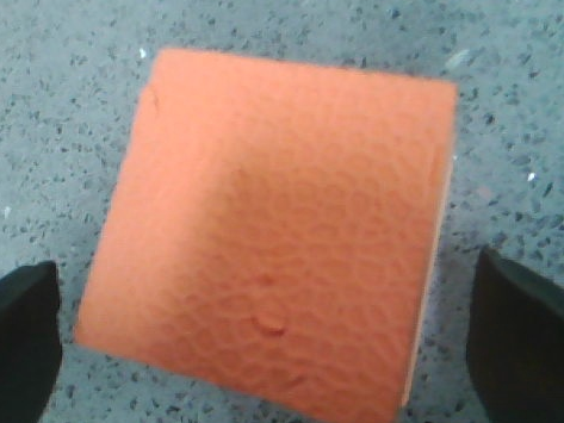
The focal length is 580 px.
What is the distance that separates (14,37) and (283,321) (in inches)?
6.50

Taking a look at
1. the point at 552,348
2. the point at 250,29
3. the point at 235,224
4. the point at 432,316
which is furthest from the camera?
the point at 250,29

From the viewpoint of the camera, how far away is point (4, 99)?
0.201 m

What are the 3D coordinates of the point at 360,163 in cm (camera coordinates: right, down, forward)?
(1.3, -0.8, 10.0)

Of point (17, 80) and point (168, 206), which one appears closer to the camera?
point (168, 206)

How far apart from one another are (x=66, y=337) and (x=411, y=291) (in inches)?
4.81

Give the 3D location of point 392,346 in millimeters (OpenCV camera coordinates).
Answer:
(17, 21, 94)

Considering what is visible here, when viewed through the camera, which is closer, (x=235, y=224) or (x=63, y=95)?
(x=235, y=224)

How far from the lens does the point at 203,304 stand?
103 millimetres

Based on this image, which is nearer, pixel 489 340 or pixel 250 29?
pixel 489 340

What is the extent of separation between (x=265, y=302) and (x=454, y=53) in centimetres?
10.1

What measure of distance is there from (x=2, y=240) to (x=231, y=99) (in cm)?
12.0

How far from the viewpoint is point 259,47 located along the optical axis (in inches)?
7.05

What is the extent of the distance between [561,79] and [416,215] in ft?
0.281

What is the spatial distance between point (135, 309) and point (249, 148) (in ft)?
0.116

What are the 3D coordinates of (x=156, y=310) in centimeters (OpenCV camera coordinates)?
(-2.2, 1.7, 10.5)

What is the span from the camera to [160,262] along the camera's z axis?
0.106 m

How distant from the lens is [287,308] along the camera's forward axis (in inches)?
3.88

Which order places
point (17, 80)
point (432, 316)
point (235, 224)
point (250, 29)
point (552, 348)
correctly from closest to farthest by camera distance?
point (552, 348), point (235, 224), point (432, 316), point (250, 29), point (17, 80)

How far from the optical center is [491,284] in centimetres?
9.7

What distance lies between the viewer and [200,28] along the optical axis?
18.6 centimetres

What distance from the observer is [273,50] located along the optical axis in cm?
17.8

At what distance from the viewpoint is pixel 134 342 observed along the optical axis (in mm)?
105
